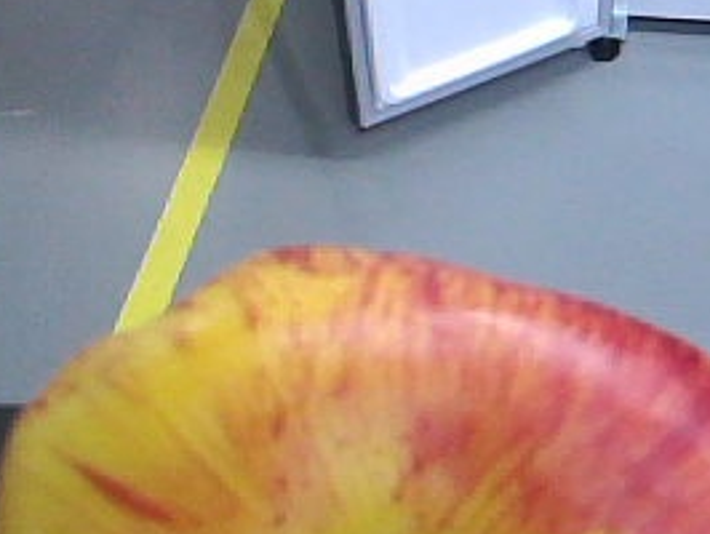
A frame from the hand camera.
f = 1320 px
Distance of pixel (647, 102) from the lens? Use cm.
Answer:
Estimated at 173.7 centimetres.
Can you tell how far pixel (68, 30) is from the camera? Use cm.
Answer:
The depth is 197.2 centimetres.
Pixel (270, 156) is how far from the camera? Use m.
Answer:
Around 1.749 metres.
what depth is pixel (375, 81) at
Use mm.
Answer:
Depth: 1631 millimetres.
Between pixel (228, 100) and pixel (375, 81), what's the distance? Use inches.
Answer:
Just about 11.1 inches.
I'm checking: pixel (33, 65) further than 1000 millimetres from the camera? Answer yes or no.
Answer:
yes
